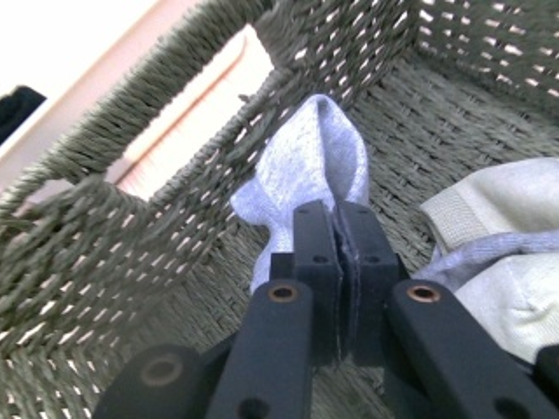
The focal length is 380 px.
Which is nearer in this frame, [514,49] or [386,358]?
[386,358]

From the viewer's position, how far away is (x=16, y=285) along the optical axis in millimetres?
143

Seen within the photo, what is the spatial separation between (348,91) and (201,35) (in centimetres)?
10.3

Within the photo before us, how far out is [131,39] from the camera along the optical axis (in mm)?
212

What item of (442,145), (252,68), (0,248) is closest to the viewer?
(0,248)

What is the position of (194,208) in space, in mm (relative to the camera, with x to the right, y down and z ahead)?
(-40, 0, 183)

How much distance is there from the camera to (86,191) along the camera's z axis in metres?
0.136

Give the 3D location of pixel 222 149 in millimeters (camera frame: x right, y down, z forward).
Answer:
(-25, -27, 170)

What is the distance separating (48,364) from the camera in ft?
0.560

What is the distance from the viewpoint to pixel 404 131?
8.02 inches

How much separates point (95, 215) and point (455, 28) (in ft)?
0.620

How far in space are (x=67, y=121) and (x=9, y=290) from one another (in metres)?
0.111

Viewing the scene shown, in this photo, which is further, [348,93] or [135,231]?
[348,93]

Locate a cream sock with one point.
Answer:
[556,262]

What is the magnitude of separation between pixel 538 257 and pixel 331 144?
0.081 metres

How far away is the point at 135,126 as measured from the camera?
133mm

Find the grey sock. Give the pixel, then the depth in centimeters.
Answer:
(311, 161), 13.0 centimeters

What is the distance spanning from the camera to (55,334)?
17.4 cm

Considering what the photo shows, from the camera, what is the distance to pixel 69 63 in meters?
0.310
